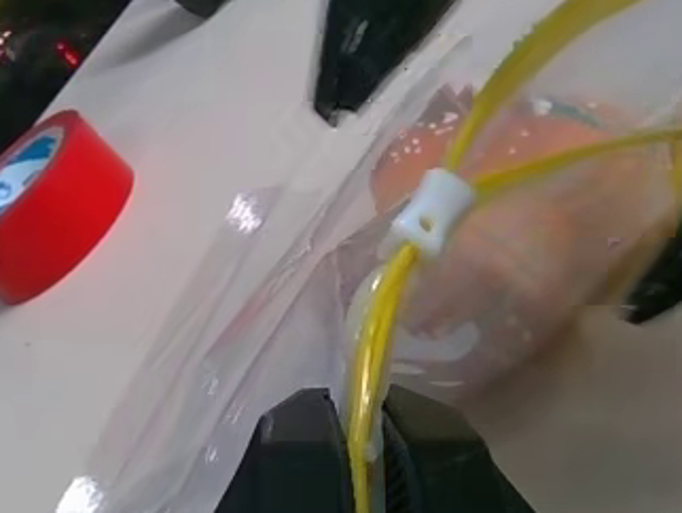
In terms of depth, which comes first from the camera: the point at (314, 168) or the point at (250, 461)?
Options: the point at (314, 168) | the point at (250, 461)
the point at (250, 461)
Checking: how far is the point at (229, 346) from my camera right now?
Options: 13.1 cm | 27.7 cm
27.7 cm
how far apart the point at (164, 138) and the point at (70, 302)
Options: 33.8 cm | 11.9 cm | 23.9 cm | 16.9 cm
11.9 cm
